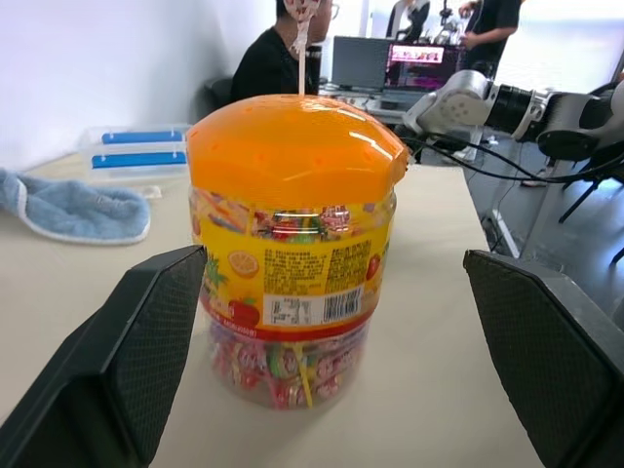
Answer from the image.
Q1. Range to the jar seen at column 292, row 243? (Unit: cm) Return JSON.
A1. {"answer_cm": 18.3}

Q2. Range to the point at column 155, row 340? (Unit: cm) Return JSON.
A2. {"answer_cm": 6.9}

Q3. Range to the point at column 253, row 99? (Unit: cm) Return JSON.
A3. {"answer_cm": 22.2}

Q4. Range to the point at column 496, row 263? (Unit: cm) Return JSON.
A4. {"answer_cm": 8.7}

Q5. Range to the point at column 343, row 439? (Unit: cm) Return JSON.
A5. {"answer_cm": 23.9}

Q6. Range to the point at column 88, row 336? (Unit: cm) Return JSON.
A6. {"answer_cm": 6.1}

